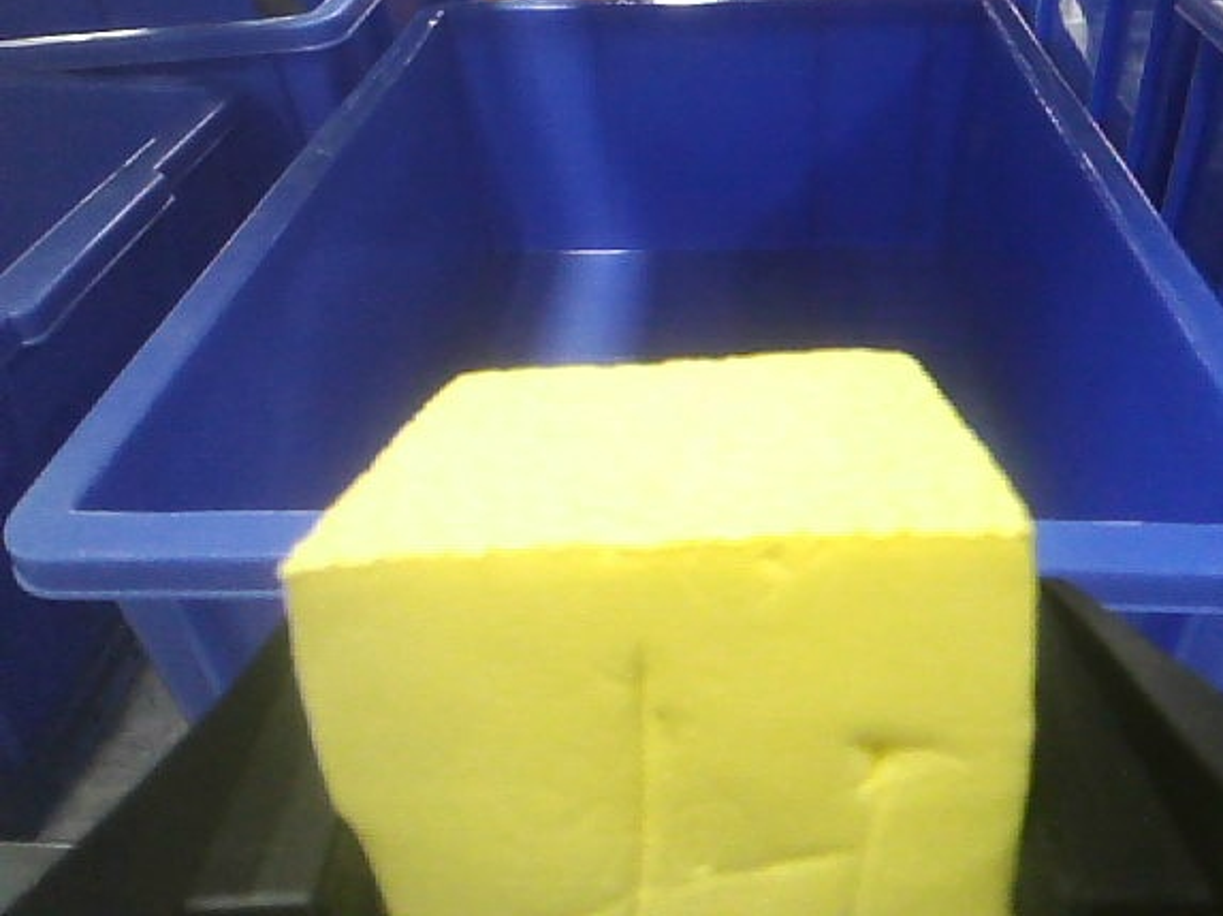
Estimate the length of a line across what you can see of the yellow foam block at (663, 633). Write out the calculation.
Physical span ≈ 5.3 cm
Edge pixels: (291, 633), (1036, 633)
Apparent span = 1036 - 291 = 745 px
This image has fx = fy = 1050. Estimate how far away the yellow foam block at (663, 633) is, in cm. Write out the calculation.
Depth = focal length · physical span / apparent span = 1050 · 5.3 / 745 = 7.5 cm
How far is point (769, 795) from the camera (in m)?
0.079
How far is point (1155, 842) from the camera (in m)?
0.072
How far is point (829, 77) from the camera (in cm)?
67.2
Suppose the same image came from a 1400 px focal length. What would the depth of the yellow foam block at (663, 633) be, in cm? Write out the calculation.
Depth = focal length · physical span / apparent span = 1400 · 5.3 / 745 = 10.0 cm
